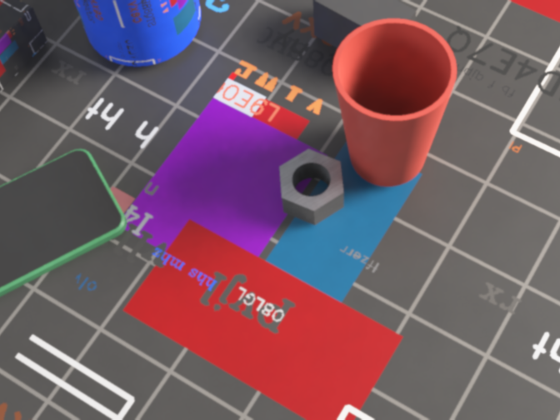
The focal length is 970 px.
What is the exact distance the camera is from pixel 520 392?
0.560m

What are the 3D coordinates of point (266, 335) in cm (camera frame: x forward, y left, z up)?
(58.5, 0.8, -7.5)

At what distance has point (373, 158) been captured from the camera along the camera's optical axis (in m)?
0.590

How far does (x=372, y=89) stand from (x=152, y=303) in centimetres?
19.1

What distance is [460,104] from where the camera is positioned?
0.651 m

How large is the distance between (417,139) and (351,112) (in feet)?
0.145

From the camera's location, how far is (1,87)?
67.4 cm

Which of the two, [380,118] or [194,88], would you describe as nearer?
[380,118]

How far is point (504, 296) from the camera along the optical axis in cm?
58.8

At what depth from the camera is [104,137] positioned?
65.5 cm

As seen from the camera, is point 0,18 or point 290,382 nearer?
point 290,382

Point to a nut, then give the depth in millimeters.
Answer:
(307, 170), 622 millimeters

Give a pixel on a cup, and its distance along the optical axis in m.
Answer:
(392,86), 0.612 m

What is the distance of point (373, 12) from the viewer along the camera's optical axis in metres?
0.641

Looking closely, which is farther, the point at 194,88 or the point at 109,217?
the point at 194,88

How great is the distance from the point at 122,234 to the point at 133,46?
0.423ft

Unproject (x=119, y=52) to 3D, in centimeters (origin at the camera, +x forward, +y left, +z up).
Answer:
(66.2, 10.9, 10.6)

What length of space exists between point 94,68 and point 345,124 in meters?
0.201

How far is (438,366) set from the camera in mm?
570
